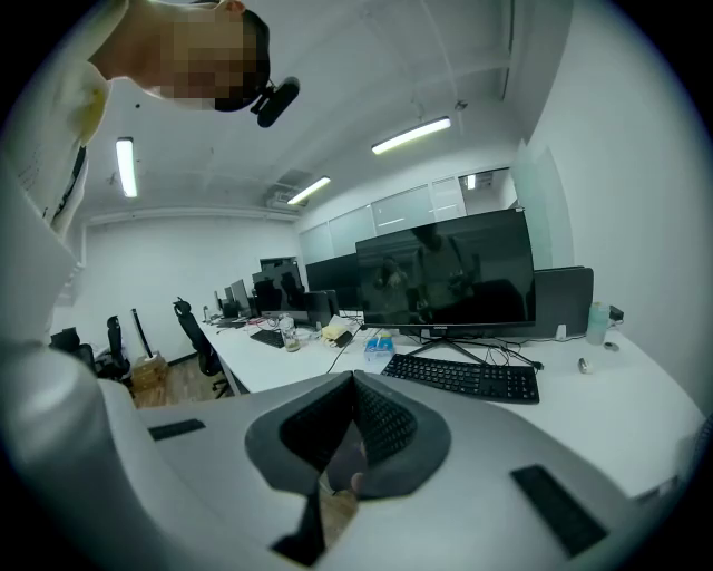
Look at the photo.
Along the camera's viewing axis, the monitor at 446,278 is 0.51 meters out.
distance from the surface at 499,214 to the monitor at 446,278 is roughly 0.27 meters
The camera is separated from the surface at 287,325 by 0.79 meters.
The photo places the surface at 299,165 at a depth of 3.16 meters.
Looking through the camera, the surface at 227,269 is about 3.13 meters away.
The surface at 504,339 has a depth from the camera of 0.49 meters.
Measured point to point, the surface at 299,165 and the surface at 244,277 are 2.81 meters apart.
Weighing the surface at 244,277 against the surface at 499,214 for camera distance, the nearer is the surface at 499,214.
